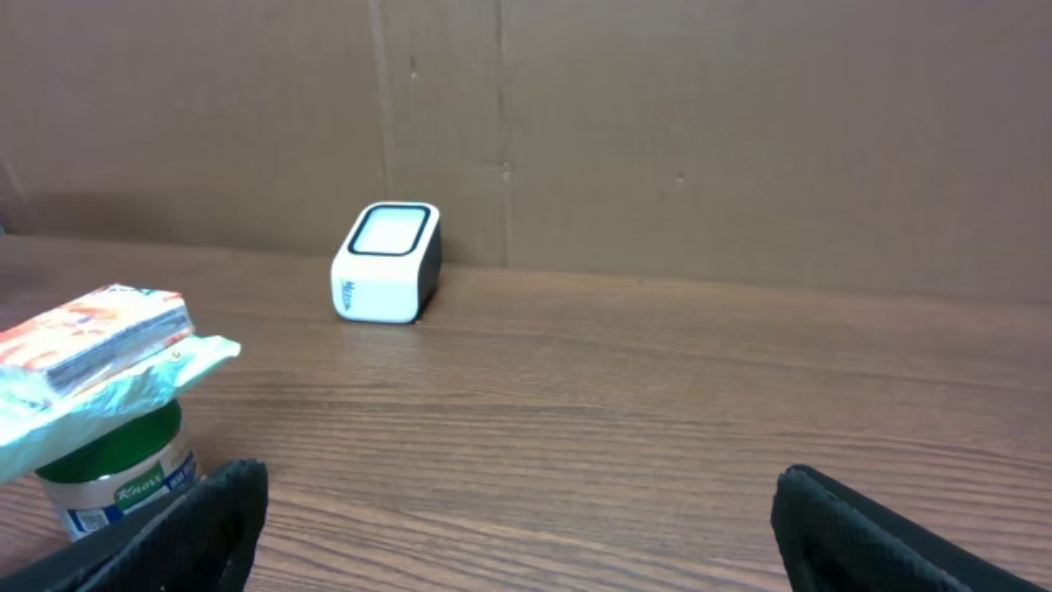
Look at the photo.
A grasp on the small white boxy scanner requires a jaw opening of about 11.1 cm.
